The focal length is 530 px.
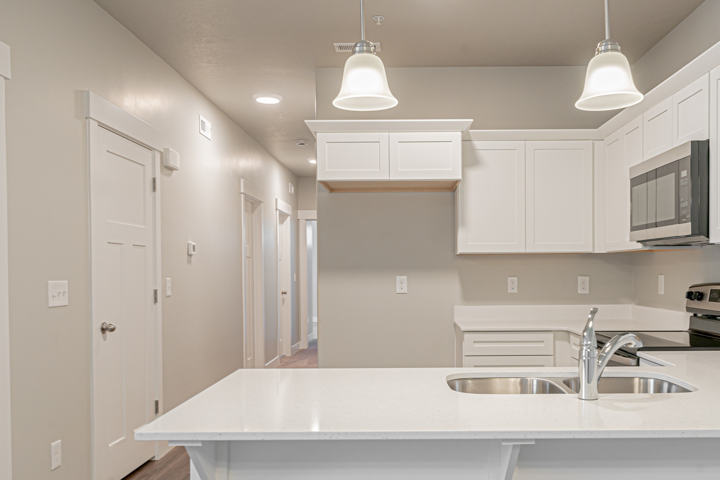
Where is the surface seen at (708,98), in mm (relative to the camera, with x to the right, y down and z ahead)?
(1476, -601, 2153)

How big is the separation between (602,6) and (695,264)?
5.01 ft

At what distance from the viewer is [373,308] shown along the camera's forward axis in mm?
3745

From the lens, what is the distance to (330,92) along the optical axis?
385cm

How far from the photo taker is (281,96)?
4.59 metres

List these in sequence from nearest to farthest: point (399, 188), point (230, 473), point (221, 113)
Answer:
point (230, 473) < point (399, 188) < point (221, 113)

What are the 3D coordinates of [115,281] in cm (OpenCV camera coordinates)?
(-139, 24, 317)

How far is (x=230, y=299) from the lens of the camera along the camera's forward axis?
529 centimetres

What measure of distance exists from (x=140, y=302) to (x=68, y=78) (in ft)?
4.44

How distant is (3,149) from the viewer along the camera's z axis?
7.68 ft

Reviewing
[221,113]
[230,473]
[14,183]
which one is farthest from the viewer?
[221,113]

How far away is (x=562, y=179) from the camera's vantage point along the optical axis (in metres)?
3.36

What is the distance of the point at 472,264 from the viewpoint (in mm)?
3717

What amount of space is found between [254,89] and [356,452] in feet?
11.7

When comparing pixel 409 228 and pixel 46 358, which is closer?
pixel 46 358

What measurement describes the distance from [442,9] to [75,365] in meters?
2.69

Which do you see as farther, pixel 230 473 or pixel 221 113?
pixel 221 113

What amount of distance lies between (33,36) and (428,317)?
2686 millimetres

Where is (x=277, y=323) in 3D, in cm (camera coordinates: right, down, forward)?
(-113, 117, 740)

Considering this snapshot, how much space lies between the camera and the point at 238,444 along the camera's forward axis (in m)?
1.50

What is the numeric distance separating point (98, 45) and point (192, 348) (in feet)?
7.40

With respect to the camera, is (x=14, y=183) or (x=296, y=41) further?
(x=296, y=41)

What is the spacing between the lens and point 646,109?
8.90 feet
